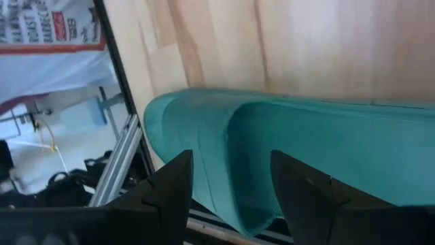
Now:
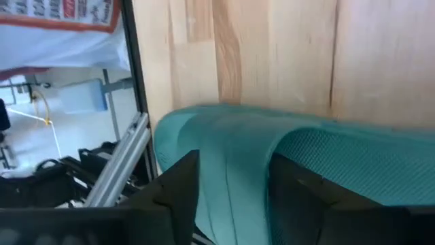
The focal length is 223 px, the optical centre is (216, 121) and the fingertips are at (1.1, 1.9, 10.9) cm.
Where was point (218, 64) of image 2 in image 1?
[183, 61]
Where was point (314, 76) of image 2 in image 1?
[252, 61]
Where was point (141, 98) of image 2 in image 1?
[129, 102]
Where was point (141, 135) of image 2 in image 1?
[134, 133]
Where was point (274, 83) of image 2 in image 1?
[227, 72]
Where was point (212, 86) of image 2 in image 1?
[181, 79]
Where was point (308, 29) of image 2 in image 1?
[240, 25]
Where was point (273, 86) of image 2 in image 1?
[226, 74]
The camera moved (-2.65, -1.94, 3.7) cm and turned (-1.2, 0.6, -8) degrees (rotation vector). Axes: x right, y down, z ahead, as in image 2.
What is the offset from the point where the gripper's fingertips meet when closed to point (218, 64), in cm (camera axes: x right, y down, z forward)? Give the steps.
Same point in image 1: (183, 61)
Lens distortion: small
Corrected for the turn = (183, 61) rotated by (1.2, -0.6, 8) degrees = (189, 52)
Shift in x = 189 - 218 = -29 px
Pixels from centre = 189 - 216 = -27 px
Depth = (focal length · move right - pixels from centre · move ahead) / shift = (223 · (-2.65) - (-27) · 3.7) / (-29) = (-590.95 - (-99.9)) / (-29) = -491.05 / (-29) = 16.9 cm
Right of the camera = (x - centre x) · depth / focal length = (218 - 216) · 16.9 / 223 = 0.2 cm
Down from the camera = (y - centre y) · depth / focal length = (64 - 121) · 16.9 / 223 = -4.3 cm
From the fingertips = (right, down, depth) - fingertips = (0.2, -4.3, 16.9) - (1.1, 1.9, 10.9) = (-0.9, -6.2, 6.0) cm
Would the fingertips close on that exact spot? no
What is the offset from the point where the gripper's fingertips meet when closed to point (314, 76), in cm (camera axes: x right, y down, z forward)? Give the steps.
Same point in image 1: (252, 61)
Lens distortion: small
Corrected for the turn = (252, 61) rotated by (1.2, -0.6, 8) degrees = (258, 62)
Shift in x = 258 - 314 = -56 px
Pixels from centre = 258 - 216 = 42 px
Depth = (focal length · move right - pixels from centre · move ahead) / shift = (223 · (-2.65) - 42 · 3.7) / (-56) = (-590.95 - 155.4) / (-56) = -746.35 / (-56) = 13.3 cm
Right of the camera = (x - centre x) · depth / focal length = (314 - 216) · 13.3 / 223 = 5.8 cm
Down from the camera = (y - centre y) · depth / focal length = (76 - 121) · 13.3 / 223 = -2.7 cm
From the fingertips = (right, down, depth) - fingertips = (5.8, -2.7, 13.3) - (1.1, 1.9, 10.9) = (4.7, -4.6, 2.4) cm
Would the fingertips close on that exact spot? no
